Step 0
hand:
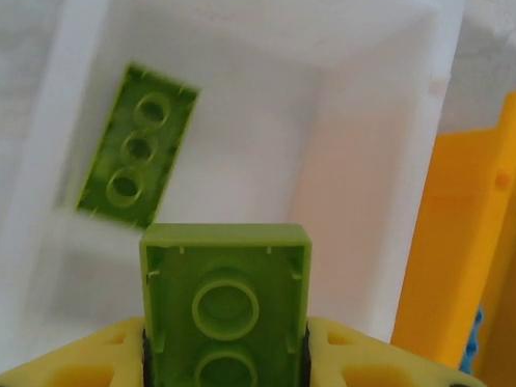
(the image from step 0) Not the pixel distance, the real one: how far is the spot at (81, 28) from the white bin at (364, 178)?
4.5 in.
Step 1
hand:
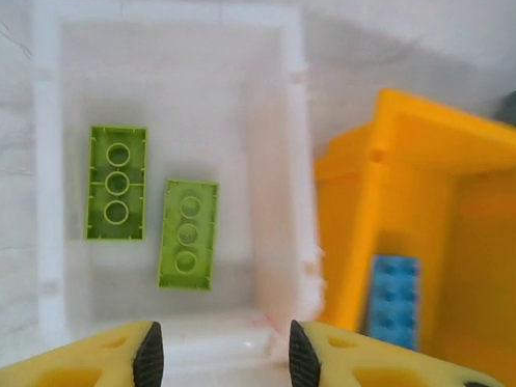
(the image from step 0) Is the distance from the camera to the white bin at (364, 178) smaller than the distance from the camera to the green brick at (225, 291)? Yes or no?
No.
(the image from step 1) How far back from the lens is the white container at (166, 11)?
7.3 in.
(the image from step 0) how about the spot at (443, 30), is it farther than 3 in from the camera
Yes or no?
Yes.
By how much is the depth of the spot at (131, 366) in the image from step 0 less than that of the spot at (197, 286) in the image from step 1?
6.7 in.
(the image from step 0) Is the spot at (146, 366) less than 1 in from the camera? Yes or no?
No.
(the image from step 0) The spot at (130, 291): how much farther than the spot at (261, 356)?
4.1 in.
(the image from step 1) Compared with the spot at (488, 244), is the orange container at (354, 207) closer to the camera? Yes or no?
Yes.
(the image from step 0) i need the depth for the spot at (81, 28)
4.1 in.
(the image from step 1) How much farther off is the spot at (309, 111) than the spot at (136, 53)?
2.4 in.
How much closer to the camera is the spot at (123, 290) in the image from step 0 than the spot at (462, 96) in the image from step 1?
5.2 in.
